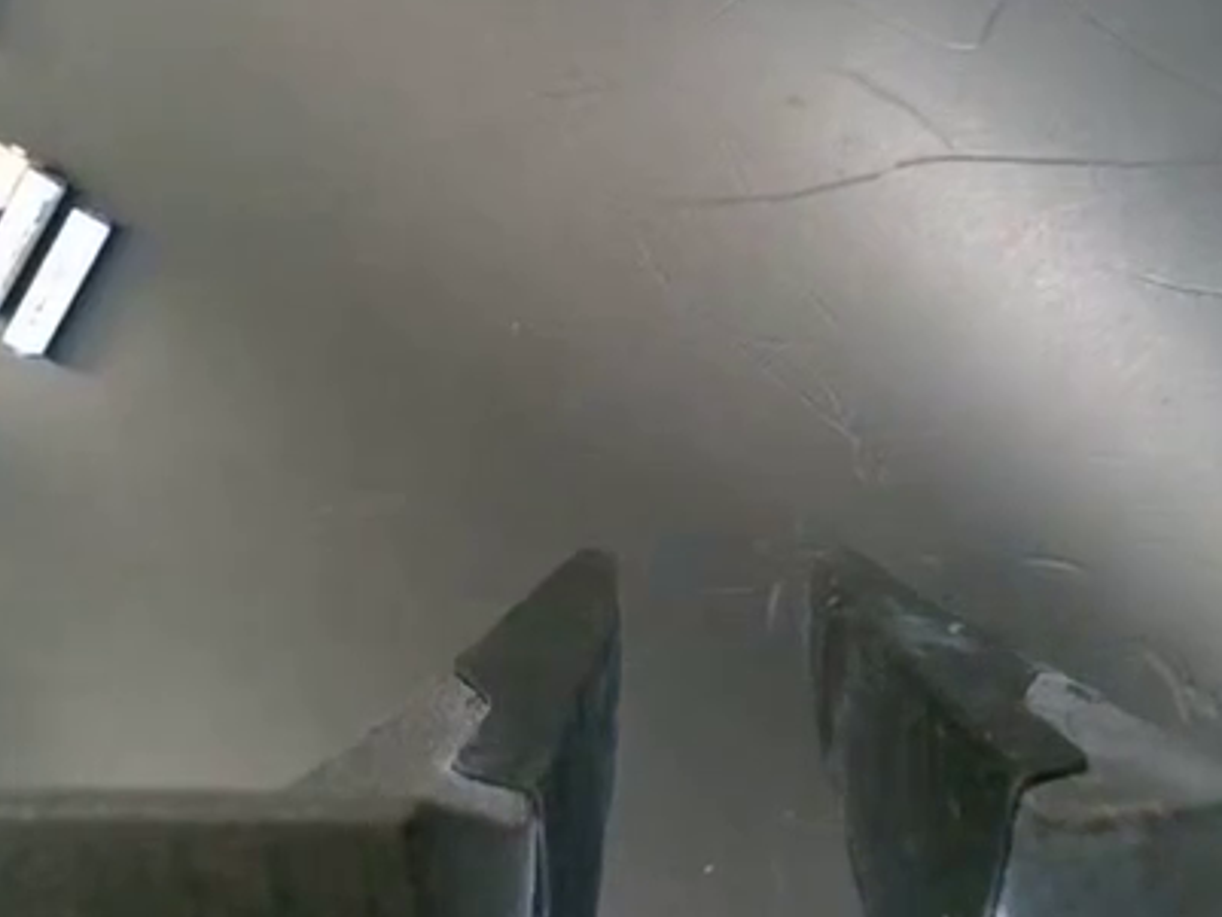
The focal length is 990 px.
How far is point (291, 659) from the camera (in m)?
0.236
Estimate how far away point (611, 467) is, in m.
0.215
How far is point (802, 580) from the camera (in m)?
0.199
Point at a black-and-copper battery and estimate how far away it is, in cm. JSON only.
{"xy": [1, 169], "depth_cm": 26.9}
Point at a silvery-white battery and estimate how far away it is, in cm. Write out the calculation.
Location: (47, 300)
Endpoints: (19, 354), (94, 215)
Apparent size = √((94 − 19)² + (354 − 215)²) = 158 px
Physical size ≈ 4.3 cm
Depth = focal length × physical size ÷ apparent size = 990 × 4.3 ÷ 158 = 26.9 cm
